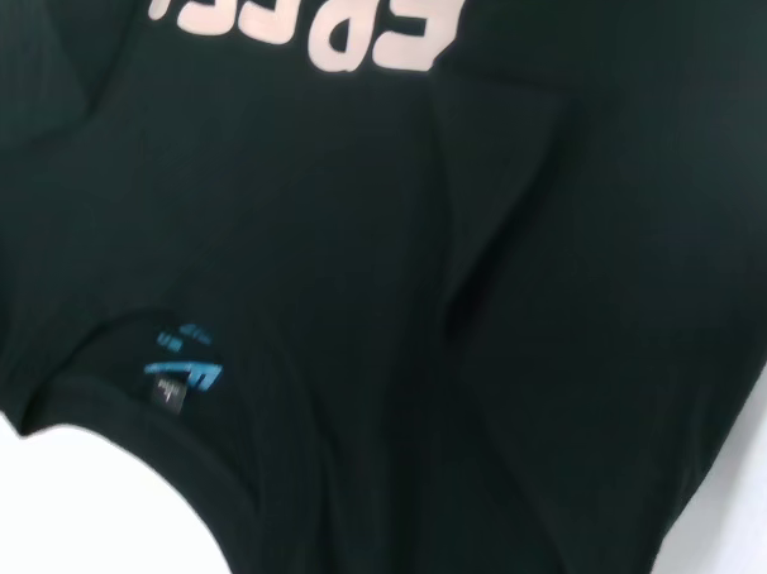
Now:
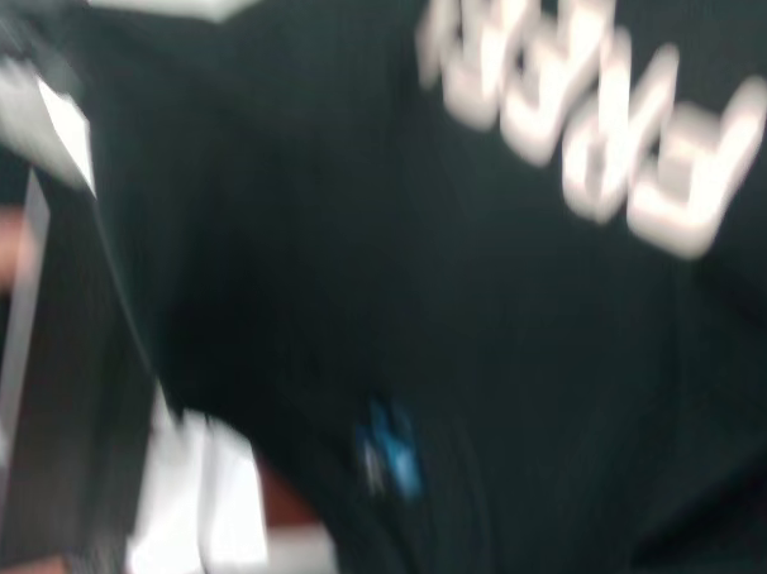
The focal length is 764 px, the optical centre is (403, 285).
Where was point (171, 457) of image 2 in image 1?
out of view
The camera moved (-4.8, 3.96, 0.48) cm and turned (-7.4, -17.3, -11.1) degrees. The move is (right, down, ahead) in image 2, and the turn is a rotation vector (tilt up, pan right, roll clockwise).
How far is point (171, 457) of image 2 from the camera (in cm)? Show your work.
Match in image 1: out of view, so can't triangulate
Estimated depth ≈ 92.1 cm
